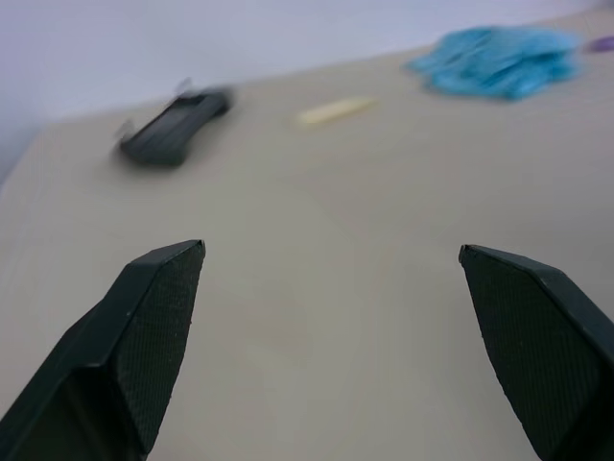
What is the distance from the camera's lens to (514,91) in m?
0.489

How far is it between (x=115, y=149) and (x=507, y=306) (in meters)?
0.551

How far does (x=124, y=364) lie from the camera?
0.059 m

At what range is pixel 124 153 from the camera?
0.426 m

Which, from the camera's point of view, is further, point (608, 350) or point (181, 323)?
point (181, 323)

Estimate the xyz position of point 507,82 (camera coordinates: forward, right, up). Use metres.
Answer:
(0.496, 0.267, 0.198)

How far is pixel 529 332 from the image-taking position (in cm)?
7.2

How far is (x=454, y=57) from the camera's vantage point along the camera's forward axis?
0.579 metres

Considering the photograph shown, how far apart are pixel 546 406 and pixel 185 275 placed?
7.8cm

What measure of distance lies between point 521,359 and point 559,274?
19 millimetres

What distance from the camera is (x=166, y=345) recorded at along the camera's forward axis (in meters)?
0.074

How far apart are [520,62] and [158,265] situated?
0.583 m

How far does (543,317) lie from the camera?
0.069 metres

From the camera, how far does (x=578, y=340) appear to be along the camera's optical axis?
6.1 cm

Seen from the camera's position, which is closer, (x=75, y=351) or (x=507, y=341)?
(x=75, y=351)

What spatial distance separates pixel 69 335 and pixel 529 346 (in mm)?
82

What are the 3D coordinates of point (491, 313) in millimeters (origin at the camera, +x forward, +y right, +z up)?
(87, 43, -19)

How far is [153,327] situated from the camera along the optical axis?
0.225 ft

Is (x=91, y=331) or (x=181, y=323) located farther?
(x=181, y=323)

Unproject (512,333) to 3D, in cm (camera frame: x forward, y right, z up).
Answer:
(7.8, 4.3, -2.1)

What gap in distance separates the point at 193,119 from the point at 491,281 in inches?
19.10
